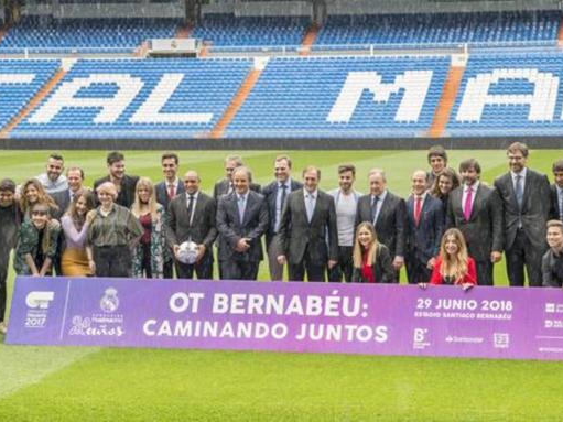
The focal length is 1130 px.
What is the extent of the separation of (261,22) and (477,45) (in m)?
13.1

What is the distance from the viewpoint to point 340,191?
509 inches

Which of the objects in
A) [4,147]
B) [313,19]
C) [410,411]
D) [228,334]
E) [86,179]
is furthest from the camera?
[313,19]

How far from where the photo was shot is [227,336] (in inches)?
455

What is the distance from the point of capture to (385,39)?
55983 mm

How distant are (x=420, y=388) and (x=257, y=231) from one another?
11.5ft

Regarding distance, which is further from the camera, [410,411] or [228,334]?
[228,334]

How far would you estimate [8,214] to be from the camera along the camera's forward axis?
12471mm

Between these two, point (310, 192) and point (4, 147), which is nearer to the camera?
point (310, 192)

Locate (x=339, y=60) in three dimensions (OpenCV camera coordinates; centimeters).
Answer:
(265, -685, 5108)

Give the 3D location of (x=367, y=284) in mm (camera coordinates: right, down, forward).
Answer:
(872, 749, 11427)

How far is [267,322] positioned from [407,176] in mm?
18746

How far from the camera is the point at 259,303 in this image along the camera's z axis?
11485 millimetres

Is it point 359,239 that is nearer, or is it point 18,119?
point 359,239

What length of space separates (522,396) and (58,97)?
42488 millimetres

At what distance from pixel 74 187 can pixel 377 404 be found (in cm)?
534

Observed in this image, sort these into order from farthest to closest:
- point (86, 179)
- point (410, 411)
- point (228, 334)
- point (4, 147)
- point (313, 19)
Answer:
point (313, 19)
point (4, 147)
point (86, 179)
point (228, 334)
point (410, 411)

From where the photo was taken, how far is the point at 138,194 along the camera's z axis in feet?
42.1

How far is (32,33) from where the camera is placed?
59608 mm

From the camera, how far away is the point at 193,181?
1289cm

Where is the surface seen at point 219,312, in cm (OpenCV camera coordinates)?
(-64, 104, 1160)

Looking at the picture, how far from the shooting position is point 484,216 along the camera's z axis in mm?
12485

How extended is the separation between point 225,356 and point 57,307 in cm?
187
